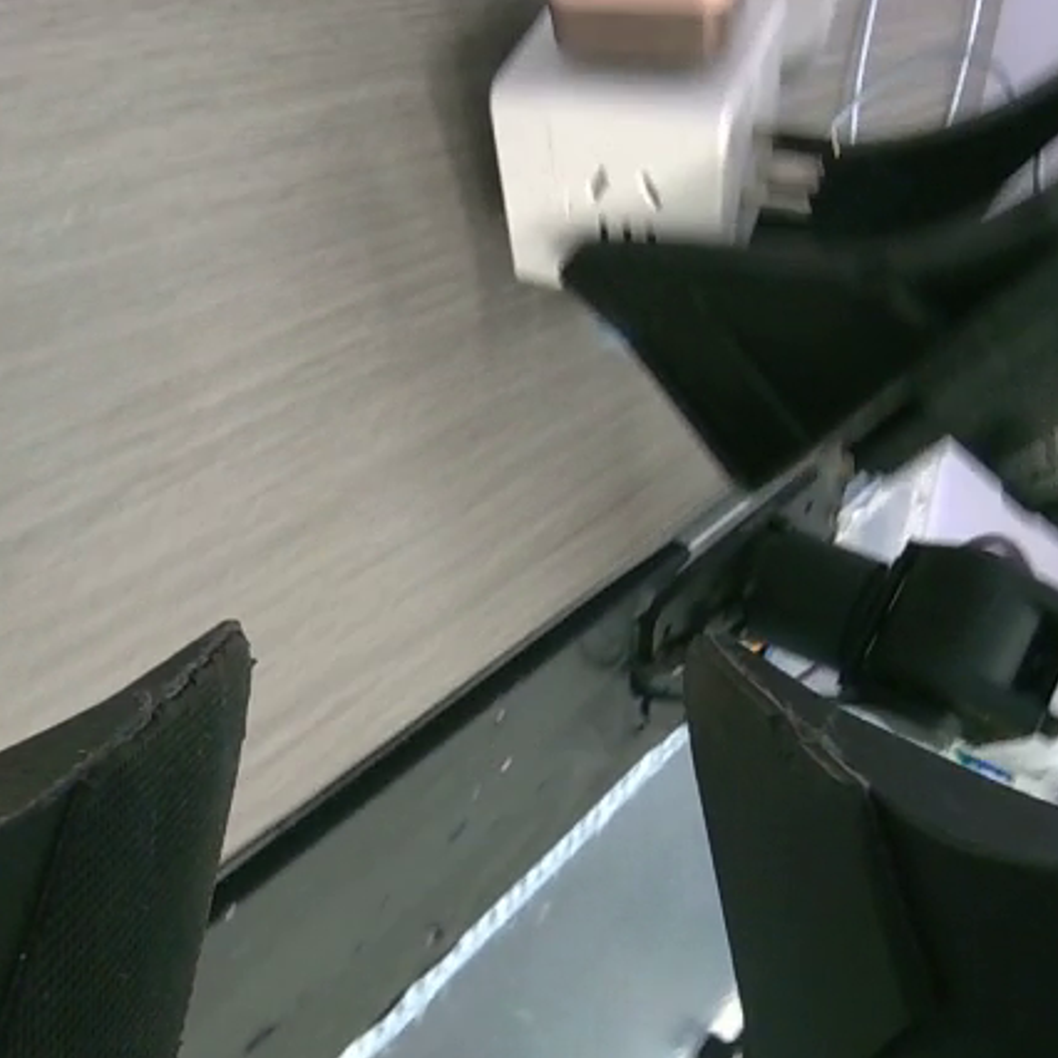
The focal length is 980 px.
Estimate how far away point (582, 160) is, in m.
0.237
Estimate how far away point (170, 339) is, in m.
0.217
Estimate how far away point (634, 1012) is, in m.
0.611
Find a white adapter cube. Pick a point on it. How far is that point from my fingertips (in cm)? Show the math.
Where the fingertips would meet: pixel (474, 647), depth ≈ 14.9 cm
White adapter cube: pixel (629, 155), depth ≈ 23.0 cm
Ahead = object depth - fingertip depth = 23.0 - 14.9 = 8.1 cm
Right of the fingertips ≈ 3.5 cm
Down from the fingertips ≈ -10.6 cm
Total distance = √(ahead² + right² + down²) = √(8.1² + 3.5² + (-10.6)²) = 13.8 cm
